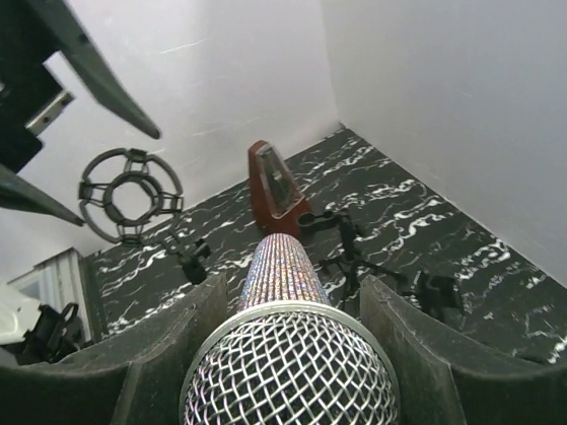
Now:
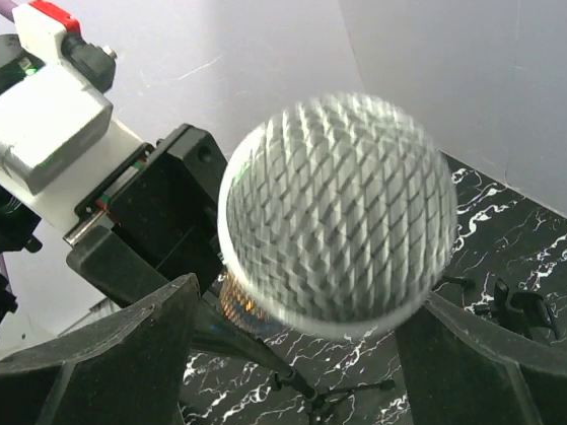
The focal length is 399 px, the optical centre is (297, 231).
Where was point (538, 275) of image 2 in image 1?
[460, 277]
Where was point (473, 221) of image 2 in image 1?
[413, 226]
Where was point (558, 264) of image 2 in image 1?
[478, 269]
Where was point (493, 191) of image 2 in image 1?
[434, 202]
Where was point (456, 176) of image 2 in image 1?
[405, 185]
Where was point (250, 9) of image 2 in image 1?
[240, 1]
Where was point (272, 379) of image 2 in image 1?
hidden
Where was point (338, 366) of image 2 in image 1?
hidden
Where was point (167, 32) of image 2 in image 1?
[158, 6]
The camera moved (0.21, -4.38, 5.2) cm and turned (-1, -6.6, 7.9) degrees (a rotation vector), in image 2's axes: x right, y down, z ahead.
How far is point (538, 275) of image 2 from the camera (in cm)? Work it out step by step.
In image 1: (460, 277)
Lens distortion: small
With the camera's turn undone = (460, 277) rotated by (1, 6.6, -7.9) degrees = (521, 245)
Shift in y = 245 - 275 = -30 px
Pixels from centre = 245 - 231 = 14 px
Depth = (focal length × move down - pixels from centre × move ahead) / shift = (399 × (-4.38) - 14 × 5.2) / (-30) = (-1747.62 - 72.8) / (-30) = -1820.42 / (-30) = 60.7 cm
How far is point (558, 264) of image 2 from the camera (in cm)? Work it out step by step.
In image 1: (478, 269)
Lens distortion: small
With the camera's turn undone = (478, 269) rotated by (1, 6.6, -7.9) degrees = (540, 234)
Shift in y = 234 - 264 = -30 px
Pixels from centre = 234 - 231 = 3 px
Depth = (focal length × move down - pixels from centre × move ahead) / shift = (399 × (-4.38) - 3 × 5.2) / (-30) = (-1747.62 - 15.6) / (-30) = -1763.22 / (-30) = 58.8 cm
